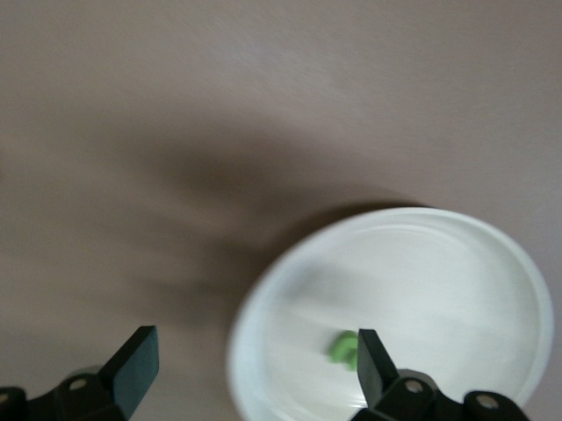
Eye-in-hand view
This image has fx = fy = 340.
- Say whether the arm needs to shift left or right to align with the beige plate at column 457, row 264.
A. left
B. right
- B. right
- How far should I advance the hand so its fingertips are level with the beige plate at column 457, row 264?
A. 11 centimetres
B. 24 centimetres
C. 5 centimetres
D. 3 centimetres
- C. 5 centimetres
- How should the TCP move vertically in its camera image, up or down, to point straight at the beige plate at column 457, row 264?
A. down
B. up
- B. up
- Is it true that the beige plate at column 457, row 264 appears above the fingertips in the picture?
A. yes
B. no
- A. yes
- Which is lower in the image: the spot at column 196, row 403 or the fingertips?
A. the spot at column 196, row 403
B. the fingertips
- A. the spot at column 196, row 403
